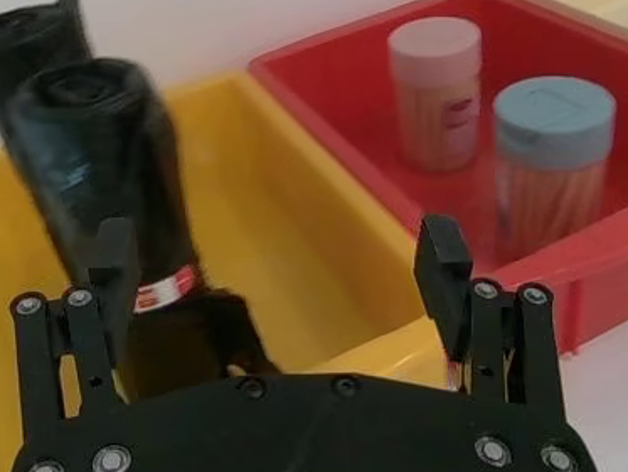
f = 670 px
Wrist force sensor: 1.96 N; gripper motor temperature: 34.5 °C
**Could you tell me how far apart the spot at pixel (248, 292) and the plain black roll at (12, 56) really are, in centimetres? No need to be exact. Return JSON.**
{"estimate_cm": 18}

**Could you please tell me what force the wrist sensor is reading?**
1.96 N

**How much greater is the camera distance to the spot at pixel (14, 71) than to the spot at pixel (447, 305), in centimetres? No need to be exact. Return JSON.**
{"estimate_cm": 8}

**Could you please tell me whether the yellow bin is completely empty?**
No, it isn't empty.

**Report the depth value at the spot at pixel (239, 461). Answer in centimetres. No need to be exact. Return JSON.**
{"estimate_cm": 10}

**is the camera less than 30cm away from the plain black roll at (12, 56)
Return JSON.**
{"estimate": true}

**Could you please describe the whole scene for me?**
A black two-fingered gripper is in the foreground, above a yellow bin holding black rolls. Beside it is a red bin with two lidded containers, one with a pinkish lid and one with a blue-grey lid. The bins appear to rest on a pale surface.

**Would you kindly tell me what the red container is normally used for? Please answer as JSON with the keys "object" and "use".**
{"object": "red container", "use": "storing and organising items"}

